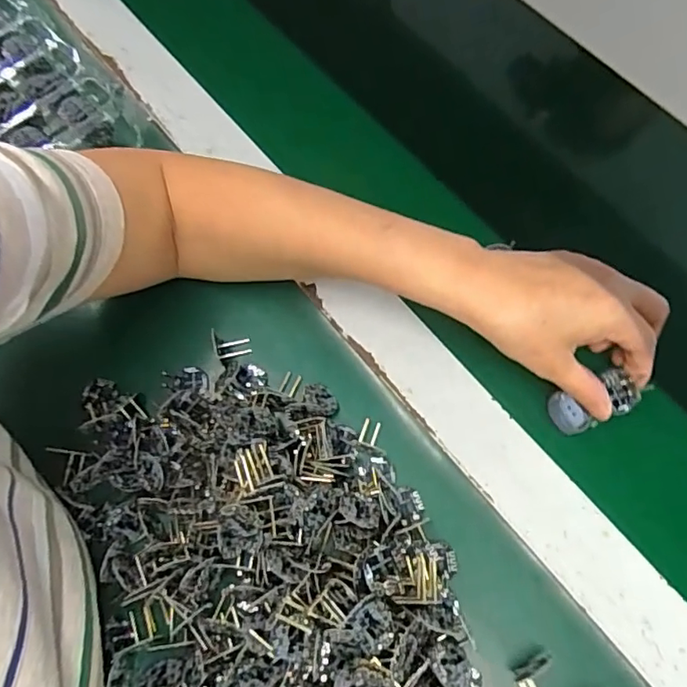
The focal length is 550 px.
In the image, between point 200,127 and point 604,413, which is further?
point 200,127

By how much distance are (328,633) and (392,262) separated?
0.207 m

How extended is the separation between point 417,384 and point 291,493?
110 mm

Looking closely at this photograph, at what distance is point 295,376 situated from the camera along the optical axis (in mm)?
381

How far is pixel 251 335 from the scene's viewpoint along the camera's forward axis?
39.9 centimetres

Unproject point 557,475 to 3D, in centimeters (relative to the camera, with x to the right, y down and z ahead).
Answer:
(13.5, 8.3, 33.8)

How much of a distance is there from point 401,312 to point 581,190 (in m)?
0.827

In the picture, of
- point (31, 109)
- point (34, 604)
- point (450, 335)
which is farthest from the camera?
point (31, 109)

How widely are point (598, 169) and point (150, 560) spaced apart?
95.3 centimetres

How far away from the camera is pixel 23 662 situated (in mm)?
259

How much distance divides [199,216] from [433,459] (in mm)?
215

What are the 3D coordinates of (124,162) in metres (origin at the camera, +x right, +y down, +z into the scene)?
(-0.135, -0.113, 0.360)

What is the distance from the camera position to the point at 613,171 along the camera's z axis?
3.147 feet

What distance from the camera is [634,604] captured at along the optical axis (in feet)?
1.013

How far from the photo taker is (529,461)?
344 mm

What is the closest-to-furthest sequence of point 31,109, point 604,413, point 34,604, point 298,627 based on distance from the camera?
point 34,604 → point 298,627 → point 604,413 → point 31,109

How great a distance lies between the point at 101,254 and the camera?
1.066 feet

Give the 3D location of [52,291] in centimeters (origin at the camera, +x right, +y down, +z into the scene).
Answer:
(-15.3, -2.8, 31.2)

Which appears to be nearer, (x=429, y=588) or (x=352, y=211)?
(x=429, y=588)

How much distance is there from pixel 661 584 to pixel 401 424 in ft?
0.597

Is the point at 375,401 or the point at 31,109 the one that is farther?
the point at 31,109

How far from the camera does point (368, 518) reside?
30.9cm

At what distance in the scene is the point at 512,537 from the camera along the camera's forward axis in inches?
13.06
